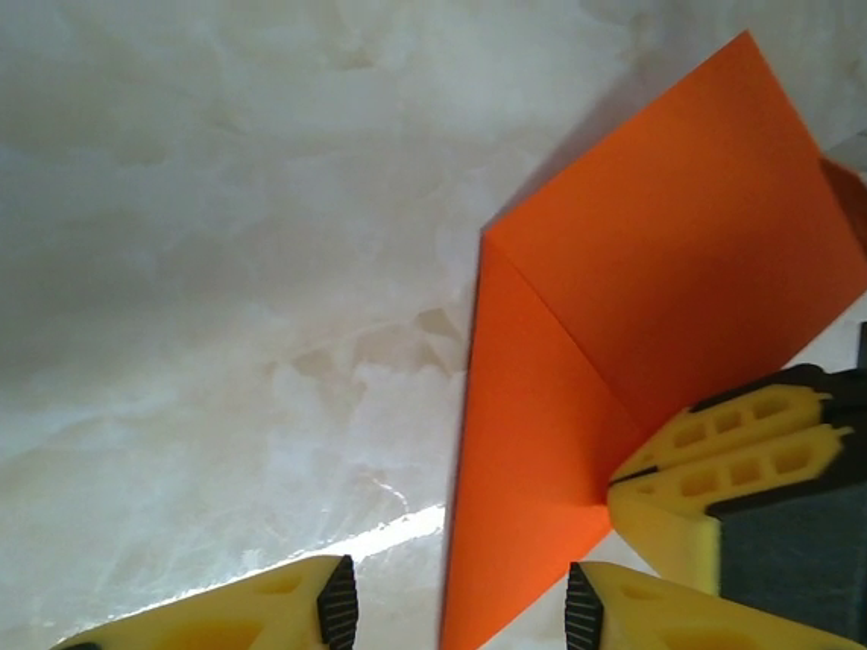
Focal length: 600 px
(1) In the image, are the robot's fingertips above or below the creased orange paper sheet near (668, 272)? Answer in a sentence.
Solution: In the image, the robot's fingertips are below the creased orange paper sheet near (668, 272).
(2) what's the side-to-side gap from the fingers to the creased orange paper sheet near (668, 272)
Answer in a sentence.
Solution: The TCP must translate sideways to align with the creased orange paper sheet, by 6.5 cm right.
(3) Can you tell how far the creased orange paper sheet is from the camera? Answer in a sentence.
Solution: The distance from the camera to the creased orange paper sheet is 18.9 cm.
